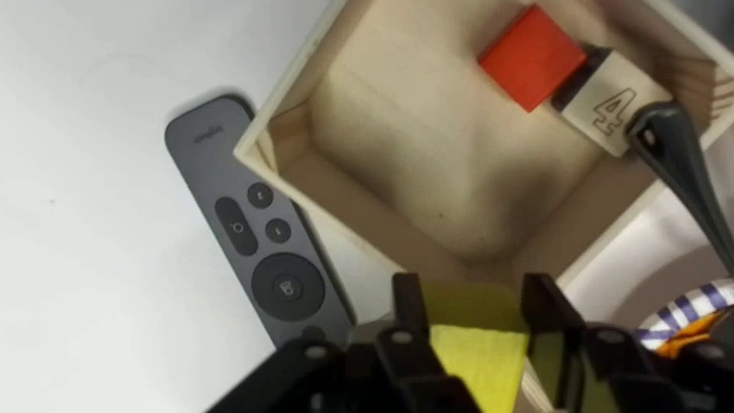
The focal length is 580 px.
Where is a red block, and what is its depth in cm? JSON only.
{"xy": [533, 58], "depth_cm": 22.0}
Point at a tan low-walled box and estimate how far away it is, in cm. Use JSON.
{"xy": [462, 182], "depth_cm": 27.2}
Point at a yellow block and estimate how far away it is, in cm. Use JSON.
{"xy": [479, 353], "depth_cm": 15.2}
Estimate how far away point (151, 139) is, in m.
0.286
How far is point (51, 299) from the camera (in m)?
0.329
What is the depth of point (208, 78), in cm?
27.1
